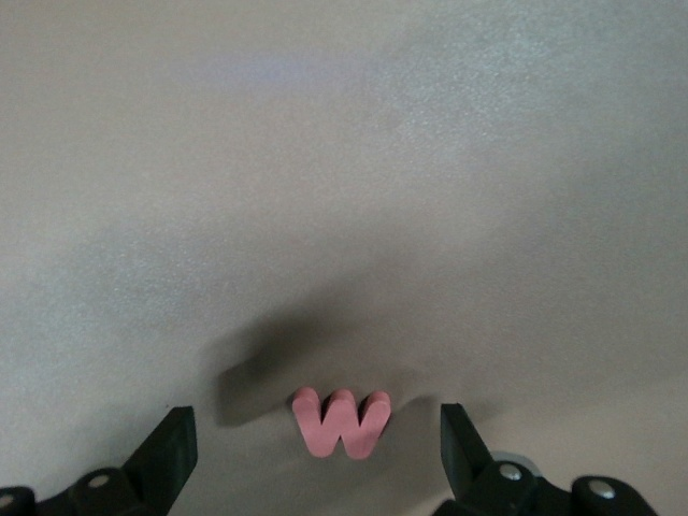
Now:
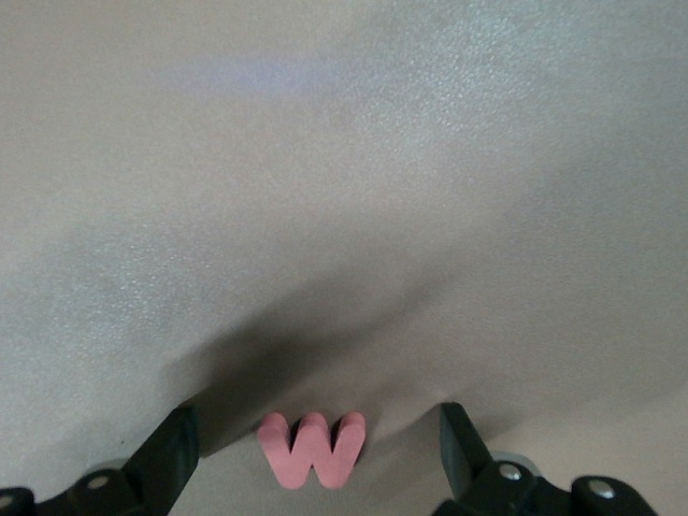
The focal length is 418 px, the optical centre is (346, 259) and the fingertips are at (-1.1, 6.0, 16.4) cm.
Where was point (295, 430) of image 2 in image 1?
[326, 404]
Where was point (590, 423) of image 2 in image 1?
[593, 414]
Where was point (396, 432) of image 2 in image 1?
[415, 410]
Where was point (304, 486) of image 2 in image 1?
[332, 455]
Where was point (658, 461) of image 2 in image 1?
[655, 454]
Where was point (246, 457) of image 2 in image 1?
[279, 426]
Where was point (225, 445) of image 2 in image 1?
[258, 415]
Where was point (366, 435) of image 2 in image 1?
[391, 412]
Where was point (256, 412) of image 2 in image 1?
[287, 388]
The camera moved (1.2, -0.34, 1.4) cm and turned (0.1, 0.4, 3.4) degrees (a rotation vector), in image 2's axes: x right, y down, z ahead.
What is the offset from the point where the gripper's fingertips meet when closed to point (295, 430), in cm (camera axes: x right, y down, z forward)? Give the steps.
In image 1: (326, 404)
Lens distortion: small
Without the rotation = (326, 404) rotated by (-0.1, -0.4, -3.4) degrees = (332, 406)
Parallax in x = 332 - 295 = 37 px
Pixels from centre = 332 - 346 = -14 px
Depth = (focal length × move right - pixels from centre × move ahead) / parallax = (418 × 1.2 - (-14) × 1.4) / 37 = (501.6 - (-19.6)) / 37 = 521.2 / 37 = 14.1 cm
Right of the camera = (x - centre x) × depth / focal length = (295 - 346) × 14.1 / 418 = -1.7 cm
Down from the camera = (y - centre y) × depth / focal length = (430 - 259) × 14.1 / 418 = 5.8 cm
Offset = (right, down, depth) - fingertips = (-1.7, 5.8, 14.1) - (-1.1, 6.0, 16.4) = (-0.6, -0.2, -2.3) cm
Would the fingertips close on that exact spot? yes
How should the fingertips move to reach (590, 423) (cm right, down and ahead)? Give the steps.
In image 1: (593, 414)
Lens distortion: small
Without the rotation = (593, 414) rotated by (-0.1, -0.4, -3.4) degrees = (598, 399)
Parallax in y = 399 - 423 = -24 px
Pixels from centre = 399 - 259 = 140 px
Depth = (focal length × move down - pixels from centre × move ahead) / parallax = (418 × (-0.34) - 140 × 1.4) / (-24) = (-142.12 - 196) / (-24) = -338.12 / (-24) = 14.1 cm
Right of the camera ≈ 8.4 cm
Down from the camera ≈ 5.6 cm
Offset = (right, down, depth) - fingertips = (8.4, 5.6, 14.1) - (-1.1, 6.0, 16.4) = (9.5, -0.4, -2.3) cm
Would the fingertips close on that exact spot? no
